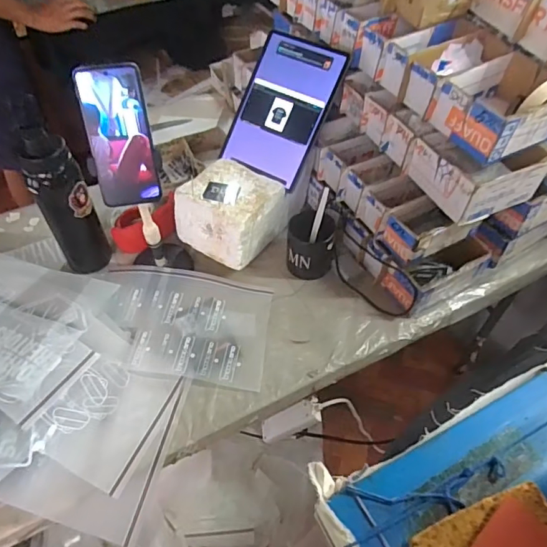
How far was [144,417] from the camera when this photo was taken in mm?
687

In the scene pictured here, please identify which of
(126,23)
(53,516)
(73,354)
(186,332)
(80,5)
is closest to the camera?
(53,516)

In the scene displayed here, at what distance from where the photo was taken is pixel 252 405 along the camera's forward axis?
70.4 centimetres

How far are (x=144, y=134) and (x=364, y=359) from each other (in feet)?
1.552

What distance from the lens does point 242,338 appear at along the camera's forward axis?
30.42 inches

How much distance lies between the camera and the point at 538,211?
775 millimetres

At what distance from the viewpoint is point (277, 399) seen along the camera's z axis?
0.707m

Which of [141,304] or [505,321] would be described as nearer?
[141,304]

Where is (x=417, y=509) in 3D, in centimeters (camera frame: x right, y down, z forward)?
(13.5, 22.0, 44.3)

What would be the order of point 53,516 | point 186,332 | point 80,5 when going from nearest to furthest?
point 53,516
point 186,332
point 80,5

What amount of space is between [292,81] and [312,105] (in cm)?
5.8

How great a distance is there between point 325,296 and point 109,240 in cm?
41.8

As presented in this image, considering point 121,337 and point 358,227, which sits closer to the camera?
point 121,337

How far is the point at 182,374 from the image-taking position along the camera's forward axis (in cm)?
72.8

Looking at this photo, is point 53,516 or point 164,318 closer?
point 53,516

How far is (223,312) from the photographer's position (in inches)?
31.51

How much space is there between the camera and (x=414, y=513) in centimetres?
44.1

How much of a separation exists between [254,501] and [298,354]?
0.397 m

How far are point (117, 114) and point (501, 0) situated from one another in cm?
61.3

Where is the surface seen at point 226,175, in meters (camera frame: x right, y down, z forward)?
(-0.083, -0.171, 0.834)

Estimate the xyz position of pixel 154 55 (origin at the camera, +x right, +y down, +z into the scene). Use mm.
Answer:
(-364, -665, 1448)

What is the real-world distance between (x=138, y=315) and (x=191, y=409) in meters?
0.193

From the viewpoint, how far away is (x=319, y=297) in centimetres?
83.9
